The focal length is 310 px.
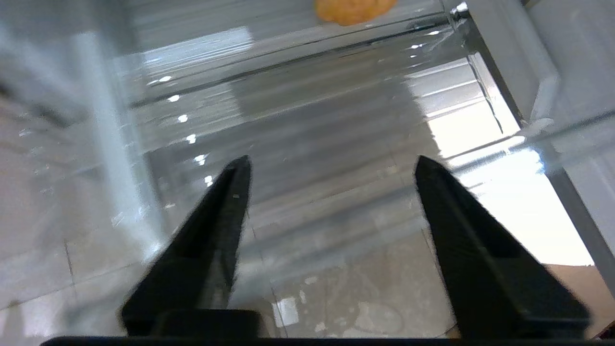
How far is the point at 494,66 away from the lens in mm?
402

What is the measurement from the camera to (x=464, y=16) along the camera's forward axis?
416mm

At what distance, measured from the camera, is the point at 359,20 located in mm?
317

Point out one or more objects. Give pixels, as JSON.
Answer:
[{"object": "drawer", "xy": [312, 110]}, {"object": "potato", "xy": [355, 11]}]
